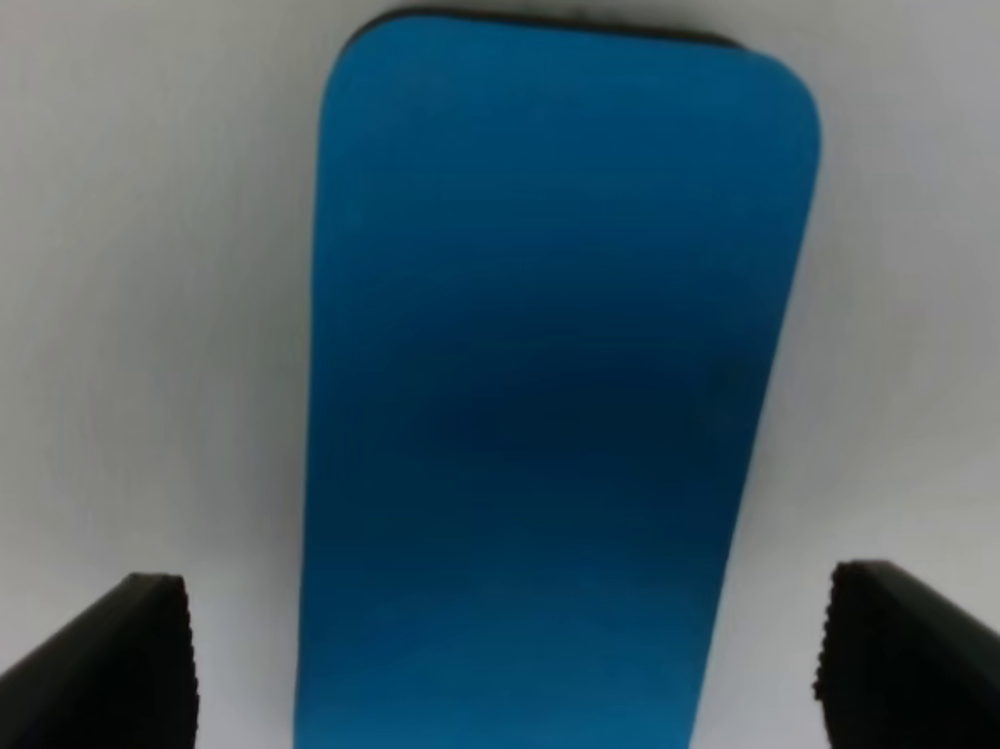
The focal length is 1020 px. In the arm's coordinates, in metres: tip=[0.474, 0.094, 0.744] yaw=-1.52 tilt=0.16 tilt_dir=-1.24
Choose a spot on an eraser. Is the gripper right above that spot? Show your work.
Eraser: at (547, 379)
Where the gripper would land: (497, 566)
Offset right in the image ≈ 0.006 m
Offset up in the image ≈ 0.025 m
Image right, in the arm's axes = (cos(yaw), sin(yaw)) = (cos(-1.52), sin(-1.52)) = (0.051, -0.999)
Image up, in the arm's axes = (-sin(yaw), cos(yaw)) = (0.999, 0.051)
Move = offset right * image right + offset up * image up = 0.006 * (0.051, -0.999) + 0.025 * (0.999, 0.051) = (0.025, -0.005) m
Goal = tip + move = (0.474, 0.094) + (0.025, -0.005) = (0.499, 0.089) m
Distance to move = sqrt(0.025^2 + (-0.005)^2) = 0.025 m
Lined up (within 0.02 m)? 0.025 >= 0.02, so no
